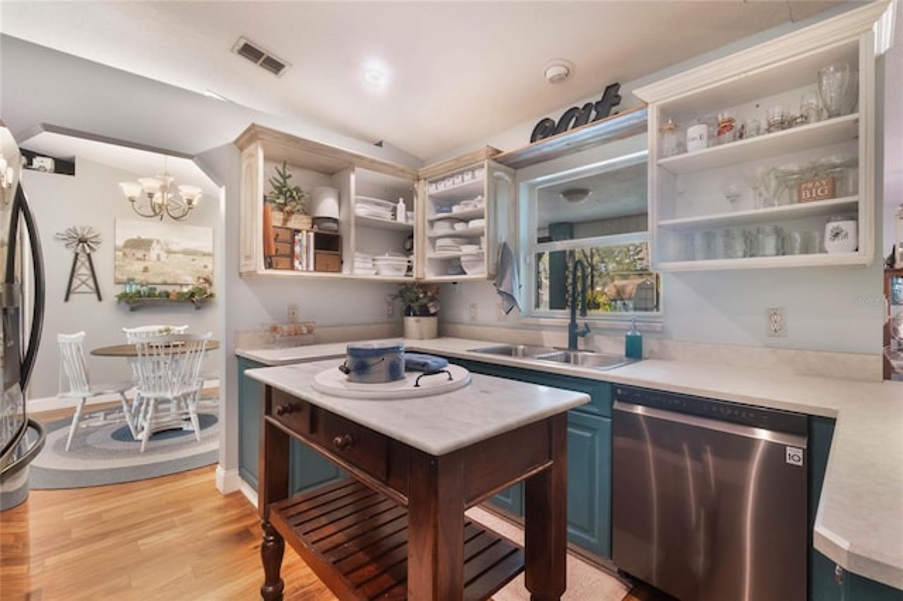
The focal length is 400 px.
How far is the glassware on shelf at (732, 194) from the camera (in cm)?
198.3
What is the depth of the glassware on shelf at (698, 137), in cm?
193.2
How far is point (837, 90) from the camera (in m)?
1.604
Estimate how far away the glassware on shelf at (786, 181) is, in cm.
178.3
